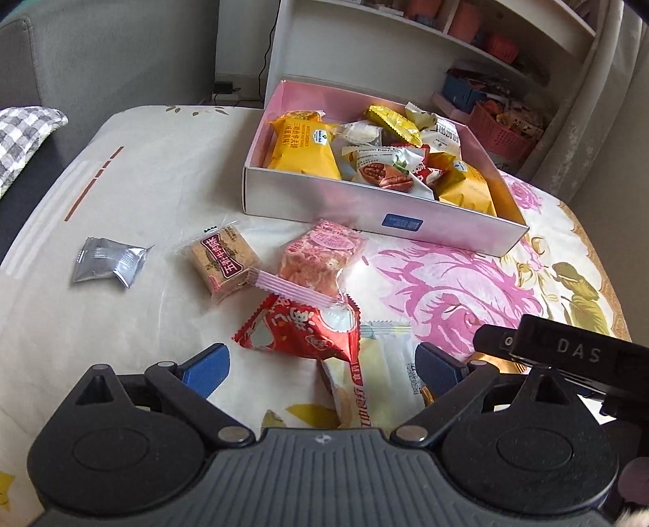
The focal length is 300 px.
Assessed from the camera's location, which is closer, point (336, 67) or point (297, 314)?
point (297, 314)

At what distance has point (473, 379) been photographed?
0.271ft

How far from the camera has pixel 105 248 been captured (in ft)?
0.555

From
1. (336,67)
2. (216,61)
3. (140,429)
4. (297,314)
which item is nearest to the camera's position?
(140,429)

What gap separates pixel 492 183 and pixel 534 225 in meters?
0.112

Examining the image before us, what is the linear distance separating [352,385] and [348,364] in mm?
14

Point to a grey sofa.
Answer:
[101,53]

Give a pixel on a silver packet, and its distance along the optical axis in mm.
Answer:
(109,261), 166 mm

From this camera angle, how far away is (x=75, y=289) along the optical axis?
163 millimetres

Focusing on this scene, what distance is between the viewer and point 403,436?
0.059 metres

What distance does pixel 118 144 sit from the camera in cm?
25.3

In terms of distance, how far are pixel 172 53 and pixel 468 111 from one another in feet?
3.183

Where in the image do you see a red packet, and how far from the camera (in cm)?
(300, 328), 15.0 cm

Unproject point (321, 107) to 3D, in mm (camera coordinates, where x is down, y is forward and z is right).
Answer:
(-209, 334, 0)

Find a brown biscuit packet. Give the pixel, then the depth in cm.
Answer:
(223, 259), 18.2 cm

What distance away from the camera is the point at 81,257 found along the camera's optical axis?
0.168 m

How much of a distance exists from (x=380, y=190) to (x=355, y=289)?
73 mm

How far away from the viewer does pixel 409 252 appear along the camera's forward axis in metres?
0.244

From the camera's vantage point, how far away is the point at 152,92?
1.647ft

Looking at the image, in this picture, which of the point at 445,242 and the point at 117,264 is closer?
the point at 117,264

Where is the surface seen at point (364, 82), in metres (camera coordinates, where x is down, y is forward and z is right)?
(-0.769, 1.021, 0.170)

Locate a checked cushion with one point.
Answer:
(20, 134)

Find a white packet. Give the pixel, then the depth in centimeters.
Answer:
(377, 384), 16.2 centimeters
